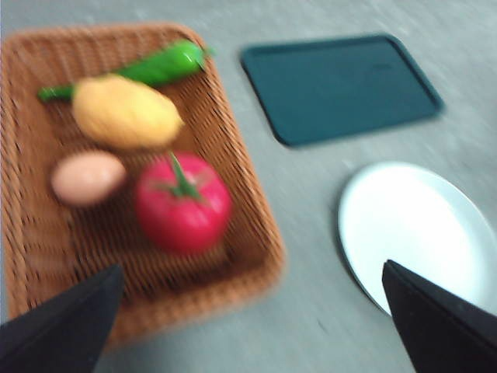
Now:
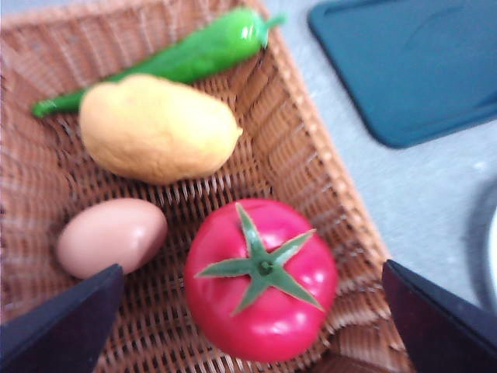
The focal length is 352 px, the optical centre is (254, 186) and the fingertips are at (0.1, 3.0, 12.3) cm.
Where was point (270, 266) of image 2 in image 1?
[187, 187]
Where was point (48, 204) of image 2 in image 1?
[46, 155]
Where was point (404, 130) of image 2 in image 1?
[298, 134]
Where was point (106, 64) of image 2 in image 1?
[91, 71]
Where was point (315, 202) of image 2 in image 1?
[226, 168]
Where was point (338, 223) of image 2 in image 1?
[238, 179]
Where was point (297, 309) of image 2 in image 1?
[202, 212]
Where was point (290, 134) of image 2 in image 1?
[214, 126]
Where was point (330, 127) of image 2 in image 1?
[249, 131]
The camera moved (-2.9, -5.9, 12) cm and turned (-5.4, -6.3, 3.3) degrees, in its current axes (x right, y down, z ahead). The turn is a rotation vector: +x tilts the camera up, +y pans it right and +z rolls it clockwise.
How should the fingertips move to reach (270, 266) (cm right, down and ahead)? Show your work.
Match in image 1: (187, 187)
Lens distortion: small
Without the rotation = (187, 187) rotated by (5.4, 6.3, -3.3) degrees = (225, 157)
Shift in y = 157 - 266 = -109 px
Pixels from centre = 157 - 186 = -29 px
Depth = (focal length * move down - pixels from centre * move ahead) / shift = (352 * (-5.9) - (-29) * 12) / (-109) = (-2076.8 - (-348)) / (-109) = -1728.8 / (-109) = 15.9 cm
Right of the camera = (x - centre x) * depth / focal length = (270 - 254) * 15.9 / 352 = 0.7 cm
Down from the camera = (y - centre y) * depth / focal length = (266 - 186) * 15.9 / 352 = 3.6 cm
From the fingertips = (right, down, depth) - fingertips = (0.7, 3.6, 15.9) - (0.1, 3.0, 12.3) = (0.6, 0.6, 3.6) cm
Would the fingertips close on that exact spot? no
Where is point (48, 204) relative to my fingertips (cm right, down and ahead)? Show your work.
Match in image 1: (46, 155)
Lens distortion: small
Without the rotation = (46, 155) rotated by (5.4, 6.3, -3.3) degrees = (91, 134)
Shift in y = 134 - 204 = -70 px
Pixels from centre = 134 - 186 = -52 px
Depth = (focal length * move down - pixels from centre * move ahead) / shift = (352 * (-5.9) - (-52) * 12) / (-70) = (-2076.8 - (-624)) / (-70) = -1452.8 / (-70) = 20.8 cm
Right of the camera = (x - centre x) * depth / focal length = (48 - 254) * 20.8 / 352 = -12.2 cm
Down from the camera = (y - centre y) * depth / focal length = (204 - 186) * 20.8 / 352 = 1.1 cm
From the fingertips = (right, down, depth) - fingertips = (-12.2, 1.1, 20.8) - (0.1, 3.0, 12.3) = (-12.3, -1.9, 8.5) cm
Would the fingertips close on that exact spot? no
